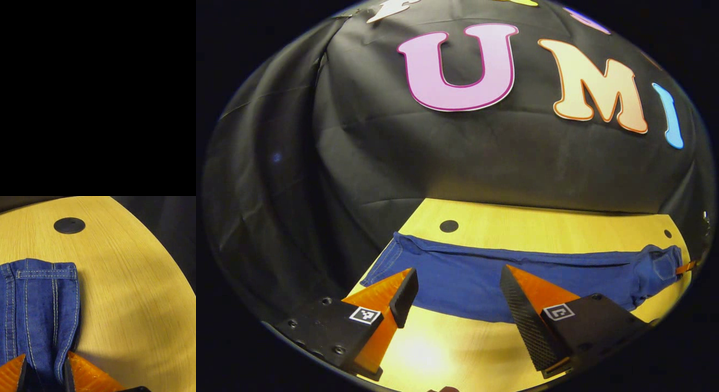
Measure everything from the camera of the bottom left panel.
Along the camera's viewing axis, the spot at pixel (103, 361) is 16.0 cm out.
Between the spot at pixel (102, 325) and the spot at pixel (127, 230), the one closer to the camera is the spot at pixel (102, 325).
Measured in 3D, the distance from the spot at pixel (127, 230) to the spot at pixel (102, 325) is 20.3 cm.
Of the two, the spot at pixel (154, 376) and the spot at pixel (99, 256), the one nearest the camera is the spot at pixel (154, 376).
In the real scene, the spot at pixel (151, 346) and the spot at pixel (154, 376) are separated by 4.5 cm, point to point.
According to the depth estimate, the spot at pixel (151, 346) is 17.5 cm from the camera.
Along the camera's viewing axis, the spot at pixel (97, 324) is 18.0 cm out.
